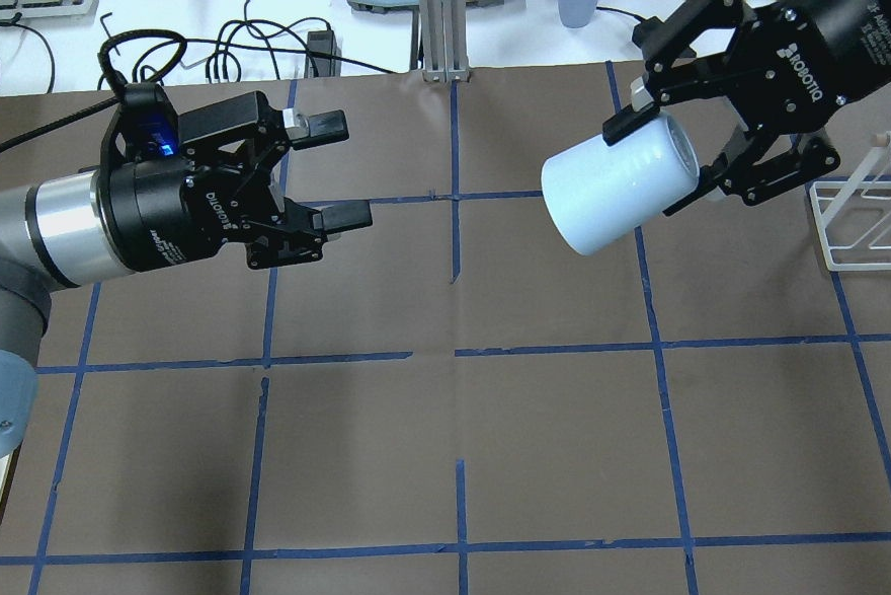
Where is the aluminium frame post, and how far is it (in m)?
(443, 22), 0.971 m
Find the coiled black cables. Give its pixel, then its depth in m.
(311, 39), 1.213 m
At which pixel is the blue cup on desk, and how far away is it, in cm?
(573, 13), 117.7 cm
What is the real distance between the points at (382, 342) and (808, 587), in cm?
55.4
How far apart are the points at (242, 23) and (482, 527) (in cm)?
96.7
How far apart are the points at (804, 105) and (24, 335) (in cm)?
50.3
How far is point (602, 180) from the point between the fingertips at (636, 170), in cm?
3.9
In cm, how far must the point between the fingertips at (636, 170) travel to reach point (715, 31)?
10.1
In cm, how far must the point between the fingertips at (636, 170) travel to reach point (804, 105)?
10.3
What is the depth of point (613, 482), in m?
0.806
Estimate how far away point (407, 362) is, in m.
0.881
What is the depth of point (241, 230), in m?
0.511
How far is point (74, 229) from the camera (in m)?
0.472
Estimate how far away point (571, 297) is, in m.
0.905
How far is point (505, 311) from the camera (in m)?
0.905
